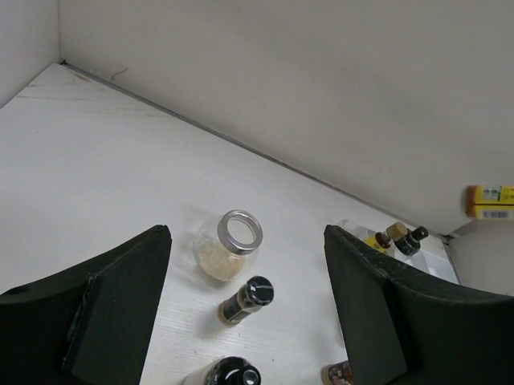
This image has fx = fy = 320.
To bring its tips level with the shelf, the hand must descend 34.2 cm.
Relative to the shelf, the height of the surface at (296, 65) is 22.1 cm.
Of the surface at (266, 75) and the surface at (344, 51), the surface at (344, 51) is higher.
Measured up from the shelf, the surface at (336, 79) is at 23.7 cm.
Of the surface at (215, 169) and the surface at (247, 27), the surface at (215, 169) is lower.
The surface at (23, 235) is 0.0 cm above the shelf.
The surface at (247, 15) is 25.6 cm above the shelf.
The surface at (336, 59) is 27.0 cm above the shelf.
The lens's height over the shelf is 45.5 cm.
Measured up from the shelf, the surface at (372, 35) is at 33.7 cm.
